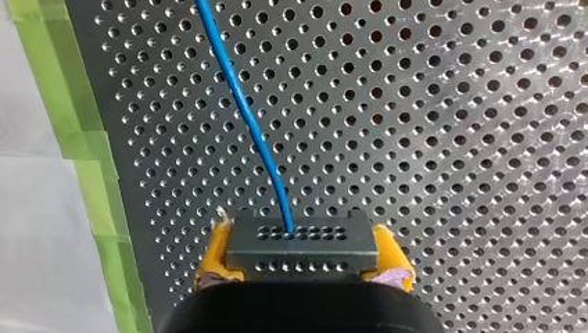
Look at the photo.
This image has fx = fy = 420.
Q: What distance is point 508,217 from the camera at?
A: Approx. 33.5 cm
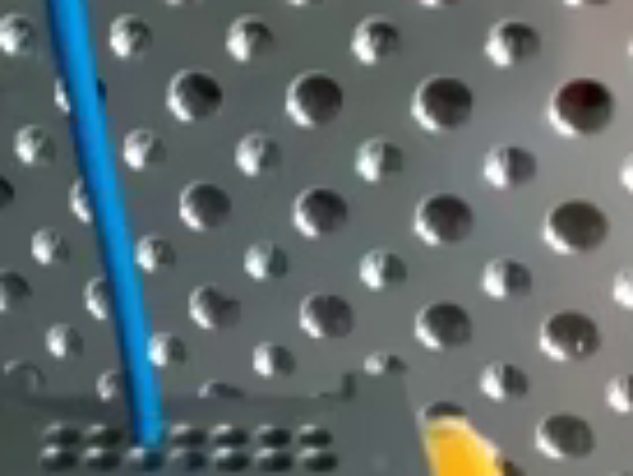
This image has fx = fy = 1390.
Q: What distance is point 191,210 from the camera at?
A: Approx. 23.8 cm
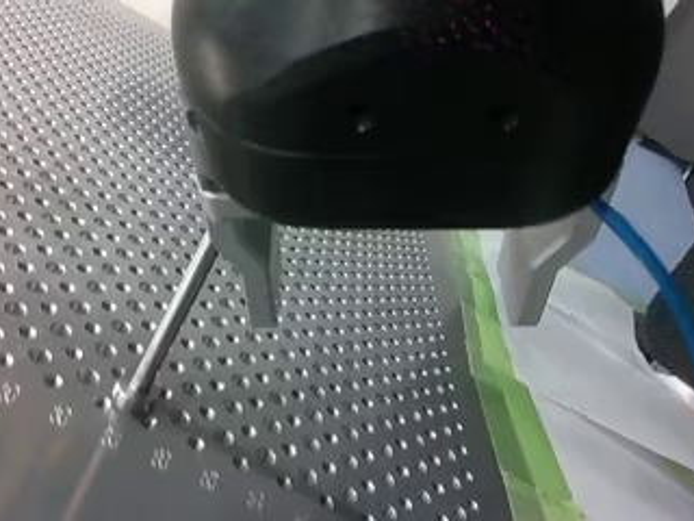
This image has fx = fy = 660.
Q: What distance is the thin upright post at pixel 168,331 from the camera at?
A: Approx. 25.2 cm
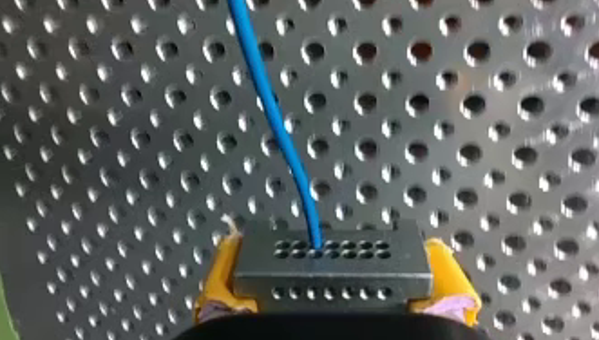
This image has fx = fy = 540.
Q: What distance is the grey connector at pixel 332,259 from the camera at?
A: Approx. 12.2 cm
